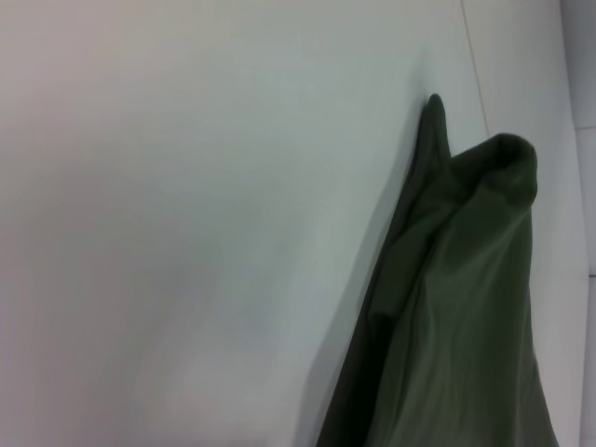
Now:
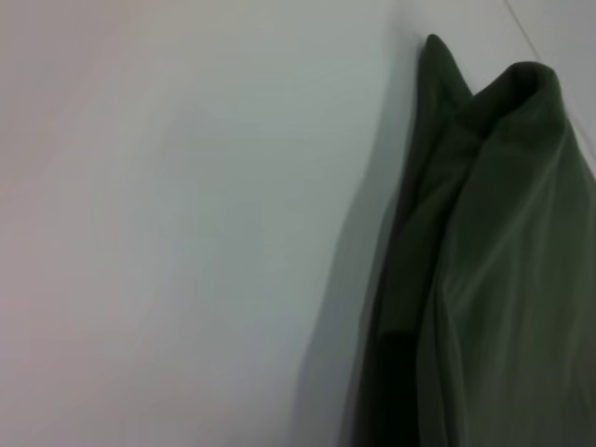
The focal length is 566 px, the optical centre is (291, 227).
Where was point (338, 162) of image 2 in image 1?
[349, 128]
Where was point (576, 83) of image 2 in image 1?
hidden
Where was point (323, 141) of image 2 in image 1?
[343, 105]
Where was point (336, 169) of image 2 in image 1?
[346, 133]
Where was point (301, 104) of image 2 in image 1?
[335, 69]
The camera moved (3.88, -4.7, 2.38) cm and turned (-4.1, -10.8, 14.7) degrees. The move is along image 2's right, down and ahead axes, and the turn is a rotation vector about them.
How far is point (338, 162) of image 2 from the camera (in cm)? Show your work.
Match in image 1: (349, 128)
Lens distortion: small
With the camera's turn undone = (349, 128) rotated by (4.1, 10.8, -14.7) degrees = (427, 56)
Parallax in y = 56 - 162 = -106 px
Pixels from centre = 56 - 227 = -171 px
Depth = (focal length * move down - pixels from centre * move ahead) / parallax = (566 * (-4.7) - (-171) * 2.38) / (-106) = (-2660.2 - (-406.98)) / (-106) = -2253.22 / (-106) = 21.3 cm
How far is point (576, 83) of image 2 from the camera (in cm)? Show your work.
Match in image 1: hidden, so can't triangulate
Estimated depth ≈ 45.1 cm
